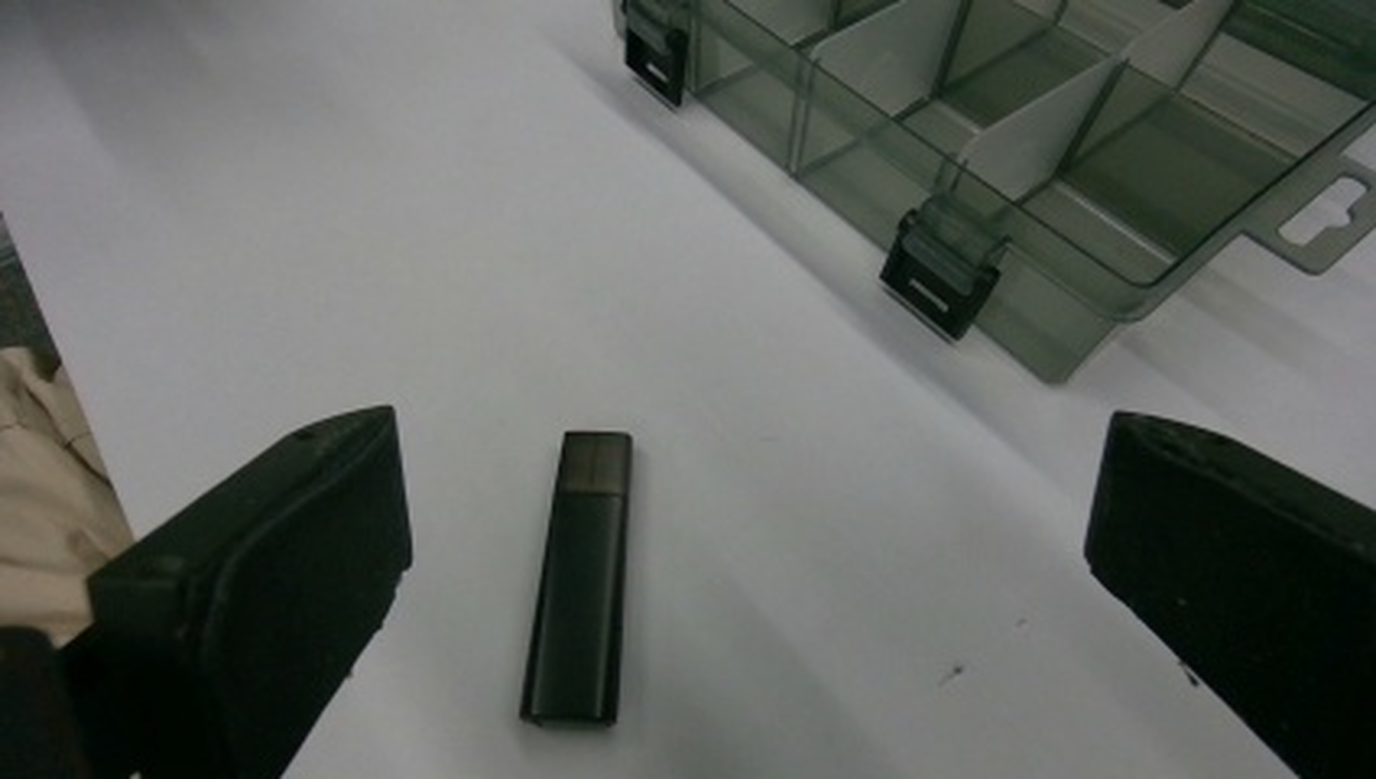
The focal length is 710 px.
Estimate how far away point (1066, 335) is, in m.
0.162
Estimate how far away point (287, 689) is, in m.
0.062
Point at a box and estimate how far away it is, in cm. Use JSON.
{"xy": [1040, 160], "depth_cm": 19.3}
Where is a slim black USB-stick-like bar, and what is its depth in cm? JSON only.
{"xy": [579, 572], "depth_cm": 14.3}
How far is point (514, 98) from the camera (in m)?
0.236
